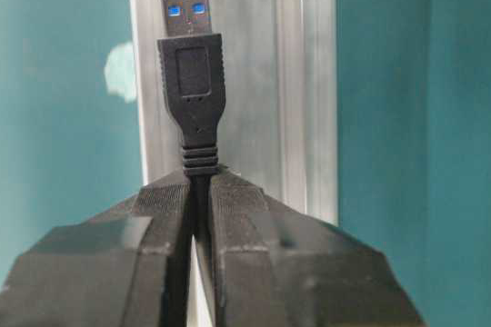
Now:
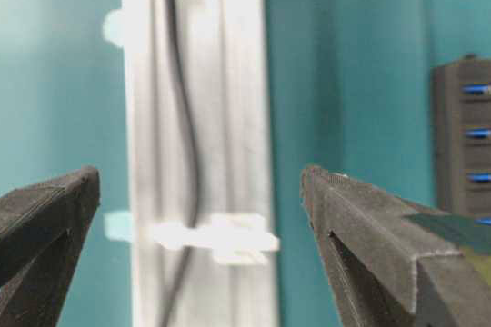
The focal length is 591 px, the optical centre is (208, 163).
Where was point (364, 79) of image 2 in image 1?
[463, 143]
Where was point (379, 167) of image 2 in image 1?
[472, 257]
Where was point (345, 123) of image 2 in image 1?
[434, 204]
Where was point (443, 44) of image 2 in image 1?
out of view
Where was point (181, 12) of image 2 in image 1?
hidden
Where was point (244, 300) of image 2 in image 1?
out of view
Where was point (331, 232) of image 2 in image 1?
on the gripper
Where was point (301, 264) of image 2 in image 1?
out of view
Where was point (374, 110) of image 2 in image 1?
[472, 184]
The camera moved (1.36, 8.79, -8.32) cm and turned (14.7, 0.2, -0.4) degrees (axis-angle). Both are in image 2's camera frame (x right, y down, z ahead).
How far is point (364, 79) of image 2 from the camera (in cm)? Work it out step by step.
Same point in image 1: (463, 143)
Lens distortion: small
Corrected for the turn = (463, 143) rotated by (-14.7, -0.2, 0.4) degrees = (467, 299)
Shift in y = 299 - 79 = 220 px
Pixels from centre = 299 - 163 = 136 px
Depth = (focal length * move down - pixels from centre * move ahead) / shift = (591 * 8.79 - 136 * (-8.32)) / 220 = (5194.89 - (-1131.52)) / 220 = 6326.41 / 220 = 28.8 cm
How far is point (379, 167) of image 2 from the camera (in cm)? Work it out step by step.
Same point in image 1: (472, 257)
Lens distortion: small
Corrected for the turn = (472, 257) rotated by (-14.7, -0.2, 0.4) degrees = (489, 425)
Shift in y = 425 - 167 = 258 px
Pixels from centre = 425 - 163 = 262 px
Depth = (focal length * move down - pixels from centre * move ahead) / shift = (591 * 8.79 - 262 * (-8.32)) / 258 = (5194.89 - (-2179.84)) / 258 = 7374.73 / 258 = 28.6 cm
